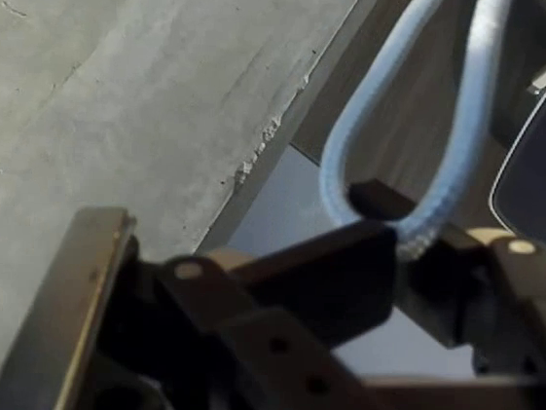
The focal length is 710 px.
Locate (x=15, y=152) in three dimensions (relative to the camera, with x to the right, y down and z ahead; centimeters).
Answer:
(-17.0, -3.5, 46.4)

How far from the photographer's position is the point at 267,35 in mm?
584

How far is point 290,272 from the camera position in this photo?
12.8 cm

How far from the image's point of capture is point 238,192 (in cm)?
53.0

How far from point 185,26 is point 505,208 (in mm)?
948

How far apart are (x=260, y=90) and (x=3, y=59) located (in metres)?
0.195

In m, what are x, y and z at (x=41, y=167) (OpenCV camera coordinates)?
(-0.154, -0.025, 0.469)

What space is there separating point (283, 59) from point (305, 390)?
517 mm

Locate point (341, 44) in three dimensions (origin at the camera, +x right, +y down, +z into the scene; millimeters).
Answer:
(59, -141, 617)

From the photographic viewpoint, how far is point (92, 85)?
0.502 m

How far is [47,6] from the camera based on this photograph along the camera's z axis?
1.655 feet

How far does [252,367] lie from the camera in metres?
0.090

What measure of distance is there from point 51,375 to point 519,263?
8.0cm

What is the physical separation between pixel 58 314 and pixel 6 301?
35.9cm

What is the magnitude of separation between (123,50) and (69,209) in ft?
0.427

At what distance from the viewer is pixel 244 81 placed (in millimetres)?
560

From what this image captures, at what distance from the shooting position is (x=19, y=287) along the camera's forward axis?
1.455ft

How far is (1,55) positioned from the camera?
479 mm
